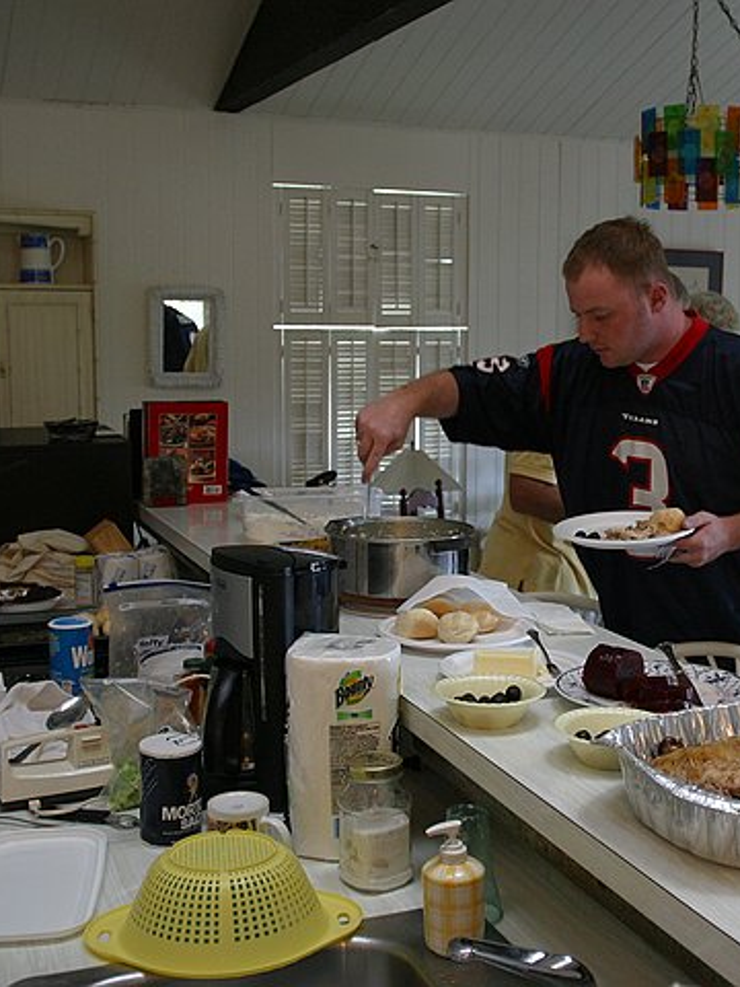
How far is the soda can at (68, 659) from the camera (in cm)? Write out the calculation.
Edges: (71, 614), (74, 695)
True span ≈ 15.0 cm
Apparent span = √((74 - 71)² + (695 - 614)²) = 81 px
Focal length ≈ 1320 px
Distance from the camera = focal length · true span / apparent span = 1320 · 15.0 / 81 = 244.4 cm
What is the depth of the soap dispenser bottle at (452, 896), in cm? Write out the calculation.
Edges: (449, 820), (449, 956)
True span ≈ 15.8 cm
Apparent span = 956 - 820 = 136 px
Distance from the camera = focal length · true span / apparent span = 1320 · 15.8 / 136 = 153.4 cm
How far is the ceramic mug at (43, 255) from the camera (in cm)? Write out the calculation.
Edges: (42, 232), (42, 284)
True span ≈ 19.8 cm
Apparent span = 284 - 232 = 52 px
Distance from the camera = focal length · true span / apparent span = 1320 · 19.8 / 52 = 502.6 cm
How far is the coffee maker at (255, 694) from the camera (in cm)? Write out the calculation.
Edges: (285, 546), (271, 806)
True span ≈ 37.3 cm
Apparent span = √((285 - 271)² + (806 - 546)²) = 260 px
Distance from the camera = focal length · true span / apparent span = 1320 · 37.3 / 260 = 189.4 cm
